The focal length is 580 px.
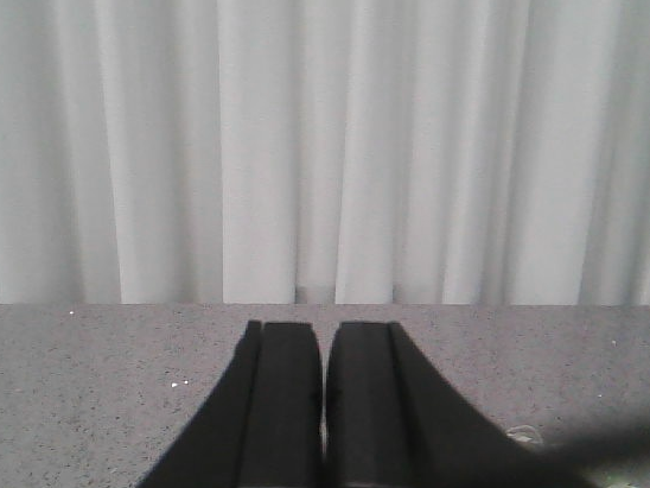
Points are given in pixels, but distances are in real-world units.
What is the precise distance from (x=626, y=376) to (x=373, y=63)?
1.406ft

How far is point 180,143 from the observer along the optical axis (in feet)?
2.295

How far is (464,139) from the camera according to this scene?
68.6 centimetres

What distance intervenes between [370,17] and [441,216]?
0.839 feet

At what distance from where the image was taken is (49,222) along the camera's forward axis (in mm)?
727

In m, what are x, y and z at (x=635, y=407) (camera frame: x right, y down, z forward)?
(0.291, 0.153, 0.554)

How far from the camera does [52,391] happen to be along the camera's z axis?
0.569 metres

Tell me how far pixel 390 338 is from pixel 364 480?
0.036 m

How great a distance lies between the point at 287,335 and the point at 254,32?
1.943ft

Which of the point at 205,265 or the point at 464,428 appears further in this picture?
the point at 205,265

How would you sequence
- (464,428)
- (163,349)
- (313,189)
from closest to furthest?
1. (464,428)
2. (163,349)
3. (313,189)

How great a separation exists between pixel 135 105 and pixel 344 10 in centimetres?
26.0

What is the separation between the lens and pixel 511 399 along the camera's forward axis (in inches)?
22.21

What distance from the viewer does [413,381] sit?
0.297 ft

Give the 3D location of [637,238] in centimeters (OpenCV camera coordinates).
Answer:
(40.6, -0.8, 76.0)

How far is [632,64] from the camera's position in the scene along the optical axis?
2.258ft

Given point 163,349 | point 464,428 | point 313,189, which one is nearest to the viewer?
point 464,428

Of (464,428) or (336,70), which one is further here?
(336,70)

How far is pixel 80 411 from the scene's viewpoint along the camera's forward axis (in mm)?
540

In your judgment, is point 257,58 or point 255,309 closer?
point 257,58

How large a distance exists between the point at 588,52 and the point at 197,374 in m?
0.558

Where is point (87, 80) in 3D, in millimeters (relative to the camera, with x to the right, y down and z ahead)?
(-273, -188, 669)

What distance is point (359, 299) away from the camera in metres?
0.757
